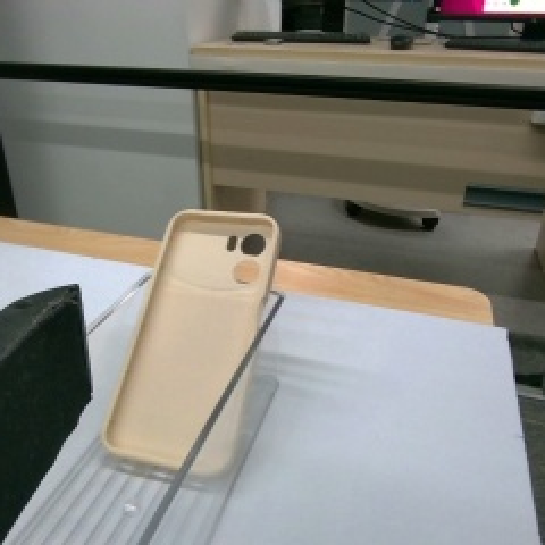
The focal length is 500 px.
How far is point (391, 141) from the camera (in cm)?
138.8
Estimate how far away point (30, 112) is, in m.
1.696
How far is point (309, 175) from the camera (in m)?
1.523
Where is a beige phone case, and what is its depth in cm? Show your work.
Position in the image: (196, 328)
Endpoints: (153, 464), (233, 213)
Apparent span = √((233 - 153)² + (464 - 213)²) = 263 px
True span ≈ 16.8 cm
Distance from the camera = focal length · true span / apparent span = 500 · 16.8 / 263 = 31.9 cm
